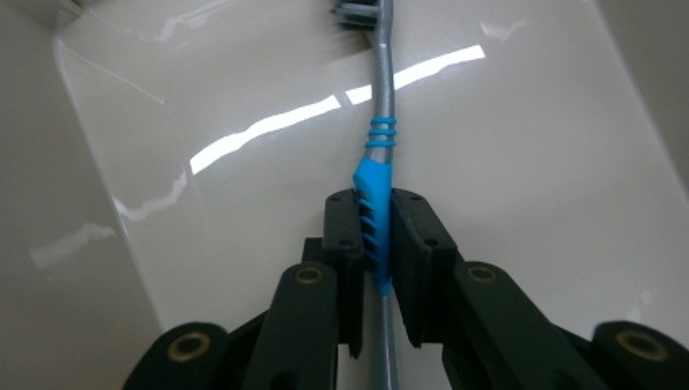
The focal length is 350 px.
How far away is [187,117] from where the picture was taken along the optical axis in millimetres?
119

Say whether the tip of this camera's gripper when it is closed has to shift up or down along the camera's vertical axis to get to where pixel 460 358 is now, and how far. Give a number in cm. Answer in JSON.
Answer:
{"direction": "down", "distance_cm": 2.3}

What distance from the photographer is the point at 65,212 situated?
10.2 cm

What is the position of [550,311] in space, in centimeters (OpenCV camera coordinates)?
(6.7, 3.8, 11.4)

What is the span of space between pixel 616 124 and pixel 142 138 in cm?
16.0

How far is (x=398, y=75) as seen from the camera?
11.7 cm

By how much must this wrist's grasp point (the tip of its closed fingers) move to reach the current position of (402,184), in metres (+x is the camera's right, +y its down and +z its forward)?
(0.009, -0.011, 0.002)

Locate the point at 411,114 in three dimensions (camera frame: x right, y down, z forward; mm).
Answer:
(22, -27, 117)

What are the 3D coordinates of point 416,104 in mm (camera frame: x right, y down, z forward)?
(24, -30, 117)

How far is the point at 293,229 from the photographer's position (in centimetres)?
11.7

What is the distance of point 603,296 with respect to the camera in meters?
0.114

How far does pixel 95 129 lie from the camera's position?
0.120m

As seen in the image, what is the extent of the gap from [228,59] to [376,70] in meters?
0.051

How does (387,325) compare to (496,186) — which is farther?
(496,186)

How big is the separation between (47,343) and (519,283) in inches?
5.15

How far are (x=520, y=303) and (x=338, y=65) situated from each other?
3.57 inches

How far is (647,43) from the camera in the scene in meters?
0.107

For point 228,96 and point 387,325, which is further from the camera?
point 228,96

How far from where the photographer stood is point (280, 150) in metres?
0.118

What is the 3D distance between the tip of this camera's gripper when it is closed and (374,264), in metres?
0.023

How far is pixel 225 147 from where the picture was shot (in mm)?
119

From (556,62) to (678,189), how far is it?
58 mm

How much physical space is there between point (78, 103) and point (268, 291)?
0.092 meters

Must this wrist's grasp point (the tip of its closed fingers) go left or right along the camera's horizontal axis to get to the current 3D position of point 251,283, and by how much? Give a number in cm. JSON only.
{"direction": "left", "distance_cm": 4.1}
